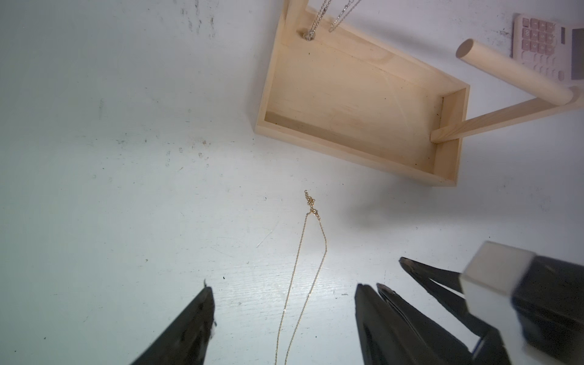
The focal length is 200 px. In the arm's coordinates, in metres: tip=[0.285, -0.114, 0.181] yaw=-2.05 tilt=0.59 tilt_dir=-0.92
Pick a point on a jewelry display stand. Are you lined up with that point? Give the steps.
Jewelry display stand: at (356, 102)
Where the gripper would land: (251, 231)
Error right in the picture ≈ 0.149 m
Error up in the picture ≈ 0.169 m
Picture right, in the arm's axes = (cos(yaw), sin(yaw)) = (cos(-2.05), sin(-2.05)) = (-0.461, -0.887)
Picture up, in the arm's axes = (-sin(yaw), cos(yaw)) = (0.887, -0.461)
Move = error right · picture right + error up · picture up = 0.149 · (-0.461, -0.887) + 0.169 · (0.887, -0.461) = (0.081, -0.210) m
New position = tip + move = (0.285, -0.114) + (0.081, -0.210) = (0.366, -0.324) m
Length of the move = √(0.081² + (-0.210)²) = 0.225 m
Lined up (within 0.02 m)? 0.225 ≥ 0.02, so no
